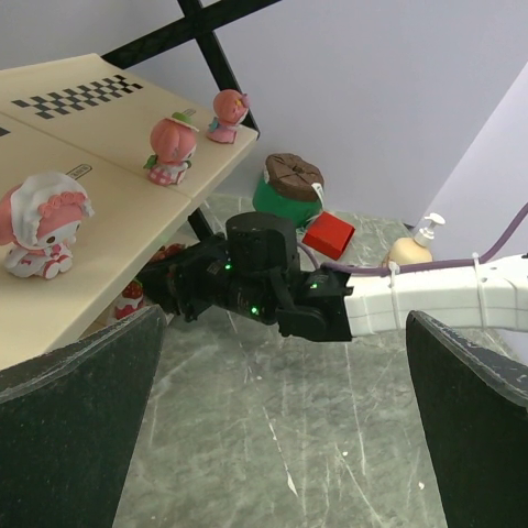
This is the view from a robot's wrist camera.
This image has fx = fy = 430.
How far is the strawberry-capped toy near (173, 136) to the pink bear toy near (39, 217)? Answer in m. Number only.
0.158
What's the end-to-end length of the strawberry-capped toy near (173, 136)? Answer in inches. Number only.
2.6
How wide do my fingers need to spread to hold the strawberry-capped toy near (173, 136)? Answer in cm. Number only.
3.6
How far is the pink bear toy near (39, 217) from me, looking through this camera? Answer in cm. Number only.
22.8
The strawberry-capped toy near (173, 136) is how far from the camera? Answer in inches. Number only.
14.1
